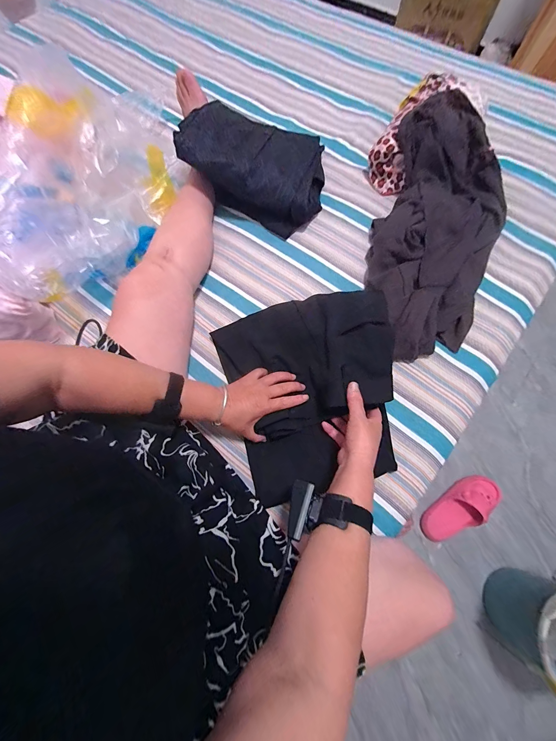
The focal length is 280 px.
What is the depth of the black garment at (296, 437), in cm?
47.4
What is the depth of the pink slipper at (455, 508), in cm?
90.4
